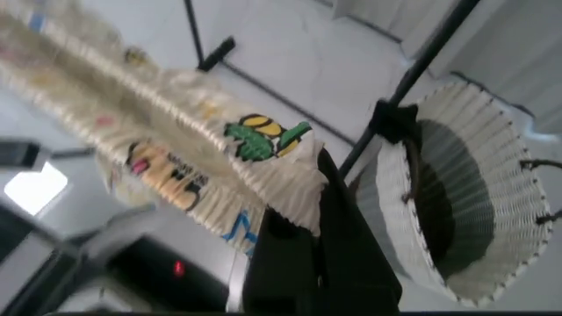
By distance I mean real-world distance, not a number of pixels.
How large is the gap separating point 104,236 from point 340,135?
2.807 ft

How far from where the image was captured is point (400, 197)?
1.946 feet

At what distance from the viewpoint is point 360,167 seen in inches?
42.35

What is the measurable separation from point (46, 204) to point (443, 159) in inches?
51.69

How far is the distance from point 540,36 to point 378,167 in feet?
2.891

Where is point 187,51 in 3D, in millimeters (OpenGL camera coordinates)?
(-402, 473, -1246)

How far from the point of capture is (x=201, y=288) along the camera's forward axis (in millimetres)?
658

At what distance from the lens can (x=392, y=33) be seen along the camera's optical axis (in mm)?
1347

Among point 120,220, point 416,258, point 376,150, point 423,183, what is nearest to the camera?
point 416,258

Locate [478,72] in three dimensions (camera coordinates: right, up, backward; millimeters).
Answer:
(876, 381, -1238)

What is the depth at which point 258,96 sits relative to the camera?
3.888ft

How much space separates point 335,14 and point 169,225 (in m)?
1.223

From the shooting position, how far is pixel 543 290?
3.190 feet

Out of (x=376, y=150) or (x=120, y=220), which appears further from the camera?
(x=376, y=150)

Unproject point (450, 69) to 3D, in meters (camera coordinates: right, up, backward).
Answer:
(0.759, 0.394, -1.247)

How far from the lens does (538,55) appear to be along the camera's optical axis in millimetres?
1061

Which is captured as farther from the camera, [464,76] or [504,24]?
[464,76]

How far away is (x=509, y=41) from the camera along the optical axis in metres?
1.074

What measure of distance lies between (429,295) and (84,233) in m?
1.044

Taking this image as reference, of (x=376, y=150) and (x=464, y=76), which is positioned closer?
(x=376, y=150)

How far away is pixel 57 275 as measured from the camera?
461mm

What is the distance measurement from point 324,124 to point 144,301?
2.893 ft

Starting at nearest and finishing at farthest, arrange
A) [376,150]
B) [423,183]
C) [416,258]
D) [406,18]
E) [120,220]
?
[416,258]
[120,220]
[423,183]
[376,150]
[406,18]
